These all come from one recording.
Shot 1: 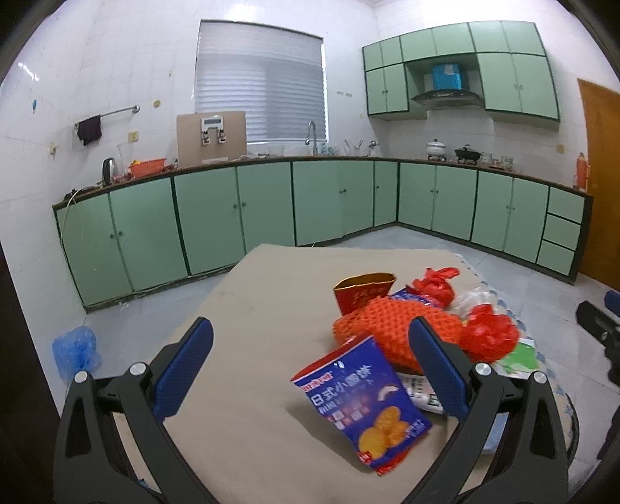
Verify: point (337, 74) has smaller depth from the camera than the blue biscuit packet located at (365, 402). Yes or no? no
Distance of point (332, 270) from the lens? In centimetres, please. ~51.4 centimetres
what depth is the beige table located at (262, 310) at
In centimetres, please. ~38.8 centimetres
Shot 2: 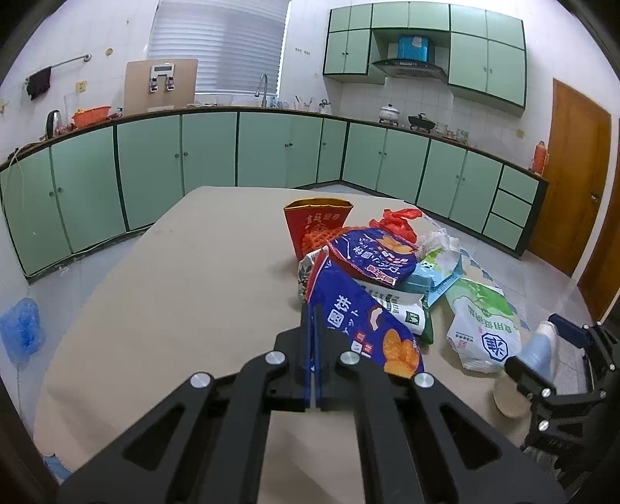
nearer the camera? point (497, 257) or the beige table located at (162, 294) the beige table located at (162, 294)
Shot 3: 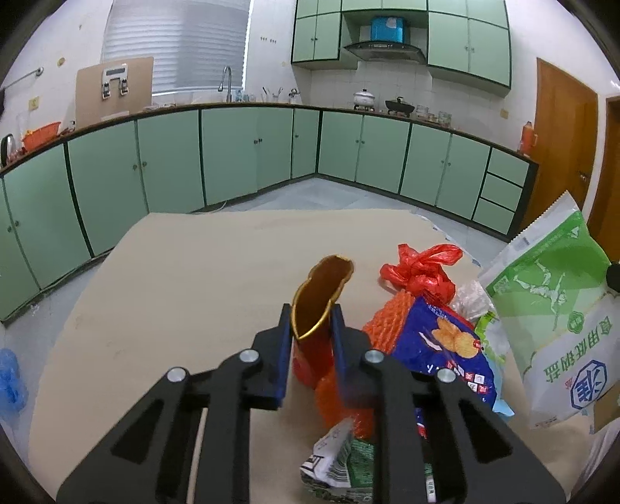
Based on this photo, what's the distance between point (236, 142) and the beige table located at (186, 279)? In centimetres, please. ~156.8 centimetres
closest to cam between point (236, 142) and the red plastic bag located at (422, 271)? the red plastic bag located at (422, 271)
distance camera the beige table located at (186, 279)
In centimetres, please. ~24.7 centimetres
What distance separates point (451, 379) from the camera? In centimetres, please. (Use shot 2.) ~16.7 centimetres
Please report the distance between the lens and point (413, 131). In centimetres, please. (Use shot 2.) ~190.6 centimetres
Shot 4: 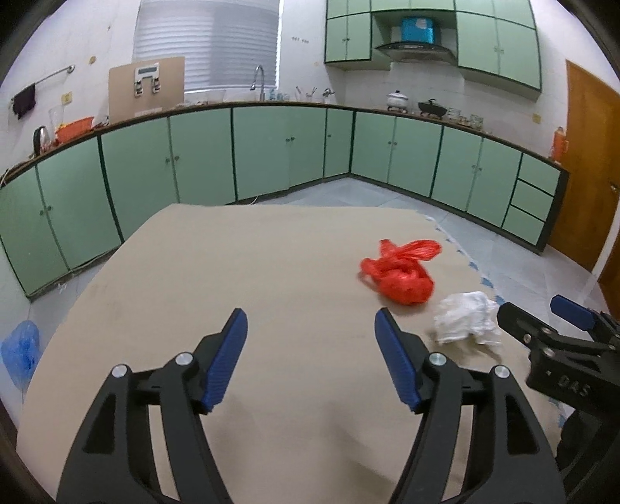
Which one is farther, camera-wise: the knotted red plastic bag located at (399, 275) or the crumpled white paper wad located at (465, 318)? the knotted red plastic bag
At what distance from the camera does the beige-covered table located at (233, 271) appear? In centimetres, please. ~27.8 centimetres
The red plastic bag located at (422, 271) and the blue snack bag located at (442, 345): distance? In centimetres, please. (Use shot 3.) ~10.2 centimetres
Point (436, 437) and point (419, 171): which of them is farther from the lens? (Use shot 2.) point (419, 171)
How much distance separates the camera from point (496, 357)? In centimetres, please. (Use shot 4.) ~17.0 centimetres
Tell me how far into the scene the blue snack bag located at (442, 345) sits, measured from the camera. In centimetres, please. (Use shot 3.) ~14.4 centimetres
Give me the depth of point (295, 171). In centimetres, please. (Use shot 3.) ~220.0 centimetres
